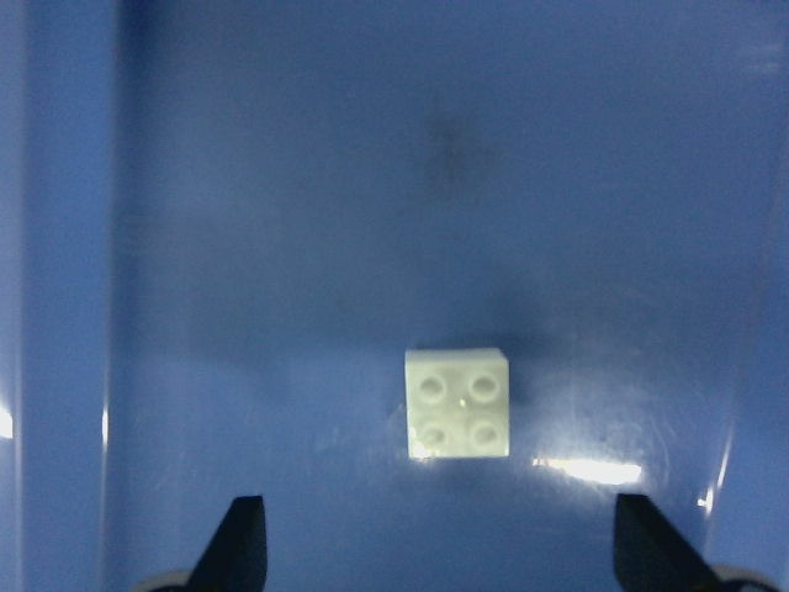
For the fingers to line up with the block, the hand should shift 0.9 centimeters right.
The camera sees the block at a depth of 20.4 centimeters.
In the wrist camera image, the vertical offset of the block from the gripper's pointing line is 2.1 centimeters up.
